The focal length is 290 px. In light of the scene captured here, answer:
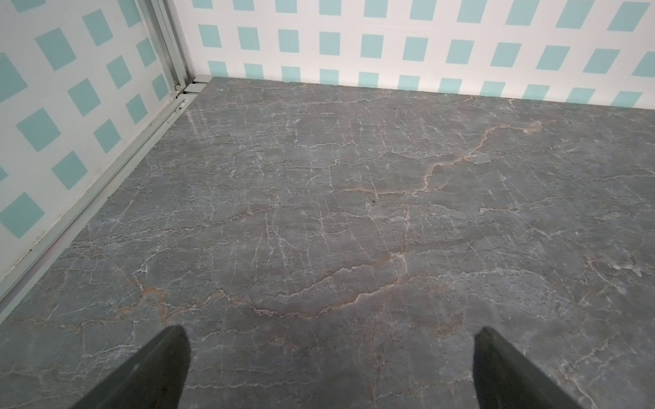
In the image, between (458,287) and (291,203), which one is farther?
(291,203)

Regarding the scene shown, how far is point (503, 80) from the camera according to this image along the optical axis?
1.311 ft

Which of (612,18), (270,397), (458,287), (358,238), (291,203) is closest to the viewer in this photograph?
(270,397)

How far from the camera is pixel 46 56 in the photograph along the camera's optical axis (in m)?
0.27

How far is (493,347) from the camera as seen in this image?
0.290 ft

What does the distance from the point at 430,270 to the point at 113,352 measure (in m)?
0.21

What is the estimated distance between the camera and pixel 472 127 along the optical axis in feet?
1.10

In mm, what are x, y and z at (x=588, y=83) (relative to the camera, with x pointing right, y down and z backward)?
(359, -157, -388)

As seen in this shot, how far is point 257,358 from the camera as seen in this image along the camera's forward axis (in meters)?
0.18

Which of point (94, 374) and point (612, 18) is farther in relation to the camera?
point (612, 18)

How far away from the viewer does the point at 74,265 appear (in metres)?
0.22

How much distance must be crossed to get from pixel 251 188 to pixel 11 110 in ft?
0.73

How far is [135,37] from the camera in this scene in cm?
37.4

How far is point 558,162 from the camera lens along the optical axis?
0.30 meters

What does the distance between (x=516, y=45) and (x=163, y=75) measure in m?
0.51

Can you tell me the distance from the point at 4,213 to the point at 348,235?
30.8cm

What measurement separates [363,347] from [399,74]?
0.36 metres

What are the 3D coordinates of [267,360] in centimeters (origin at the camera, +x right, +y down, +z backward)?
(-3.6, 8.8, -18.2)

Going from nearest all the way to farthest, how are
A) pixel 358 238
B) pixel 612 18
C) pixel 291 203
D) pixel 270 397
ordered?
pixel 270 397 < pixel 358 238 < pixel 291 203 < pixel 612 18

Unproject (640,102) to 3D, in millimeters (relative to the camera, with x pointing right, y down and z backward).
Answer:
(437, -135, -396)

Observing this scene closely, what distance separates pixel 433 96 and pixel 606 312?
0.891ft

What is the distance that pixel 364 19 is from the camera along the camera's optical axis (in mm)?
372

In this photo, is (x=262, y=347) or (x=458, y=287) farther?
(x=458, y=287)
